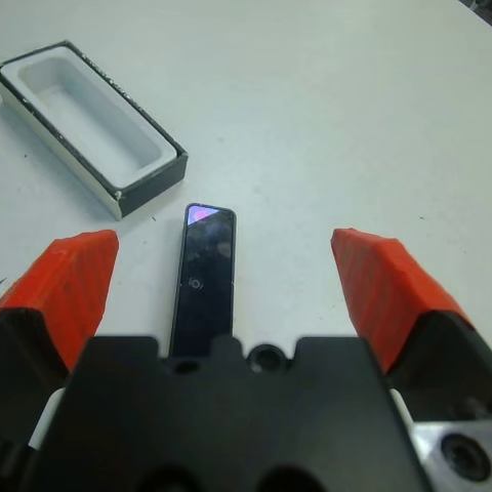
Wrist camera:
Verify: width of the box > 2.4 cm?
yes
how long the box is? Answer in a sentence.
It's about 10.5 cm long.
